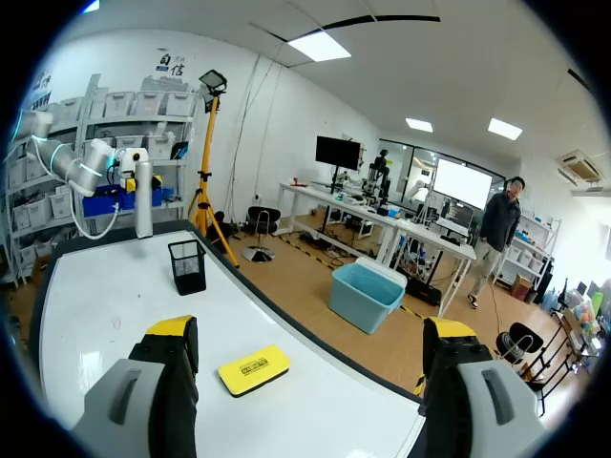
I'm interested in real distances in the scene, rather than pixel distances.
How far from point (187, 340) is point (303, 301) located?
5.395ft

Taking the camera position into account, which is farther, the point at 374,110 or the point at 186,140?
the point at 374,110

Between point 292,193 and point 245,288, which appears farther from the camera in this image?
point 292,193

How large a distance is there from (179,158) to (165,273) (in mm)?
1643

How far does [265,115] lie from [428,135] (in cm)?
405.5

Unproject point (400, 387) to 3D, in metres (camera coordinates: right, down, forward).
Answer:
(0.163, 0.280, 0.258)

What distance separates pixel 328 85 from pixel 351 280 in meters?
3.453

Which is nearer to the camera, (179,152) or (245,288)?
(245,288)

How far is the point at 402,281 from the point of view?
1.592 metres

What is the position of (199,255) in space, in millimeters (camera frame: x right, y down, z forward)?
(-229, 44, 367)

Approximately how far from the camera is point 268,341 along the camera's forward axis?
1.077 feet

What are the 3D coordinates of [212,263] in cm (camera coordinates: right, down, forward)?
(-27.8, 8.5, 51.8)

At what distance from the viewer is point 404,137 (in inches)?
190.41

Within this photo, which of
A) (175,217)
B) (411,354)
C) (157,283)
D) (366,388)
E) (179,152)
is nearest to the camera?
(366,388)

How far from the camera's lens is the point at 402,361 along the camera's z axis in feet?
3.630

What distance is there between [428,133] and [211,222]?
200.34 inches

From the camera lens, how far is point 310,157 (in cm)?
359.0

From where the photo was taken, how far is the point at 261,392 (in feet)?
0.738

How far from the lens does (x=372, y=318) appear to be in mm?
1295

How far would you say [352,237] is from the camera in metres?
3.357

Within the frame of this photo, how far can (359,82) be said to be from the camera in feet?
8.693

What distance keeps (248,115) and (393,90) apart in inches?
94.70

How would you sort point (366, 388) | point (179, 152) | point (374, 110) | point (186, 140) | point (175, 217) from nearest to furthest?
1. point (366, 388)
2. point (179, 152)
3. point (186, 140)
4. point (175, 217)
5. point (374, 110)
